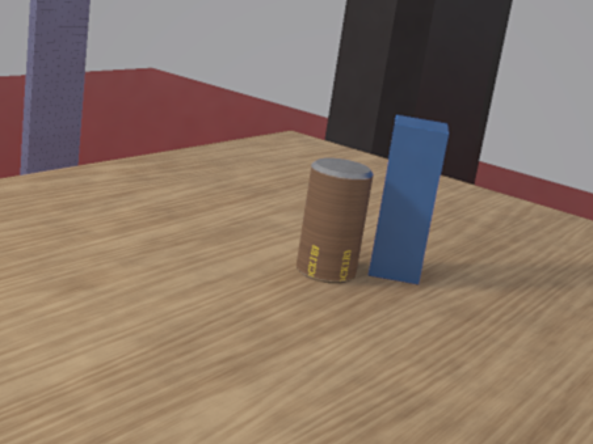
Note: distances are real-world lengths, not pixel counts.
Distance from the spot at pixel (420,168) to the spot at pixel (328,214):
11 centimetres
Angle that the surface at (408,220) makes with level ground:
90°
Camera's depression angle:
18°
